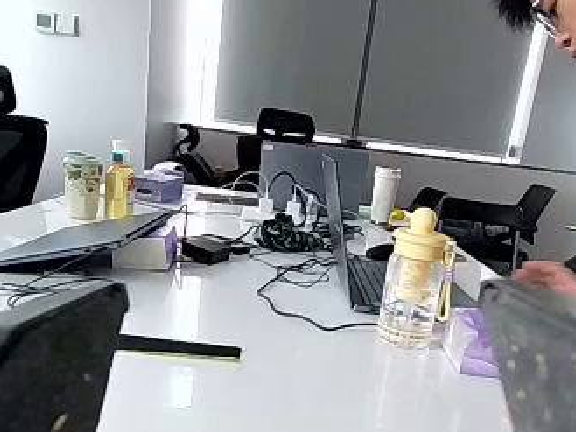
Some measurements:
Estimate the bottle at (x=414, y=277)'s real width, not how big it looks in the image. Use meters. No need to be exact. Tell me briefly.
A grasp on the bottle at (x=414, y=277) requires a jaw opening of about 0.07 m.
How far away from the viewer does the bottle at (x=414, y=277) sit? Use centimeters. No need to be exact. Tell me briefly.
The distance from the camera to the bottle at (x=414, y=277) is 70 cm.
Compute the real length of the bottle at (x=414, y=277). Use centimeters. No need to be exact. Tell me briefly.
Lengthwise, the bottle at (x=414, y=277) comes in at around 19 cm.
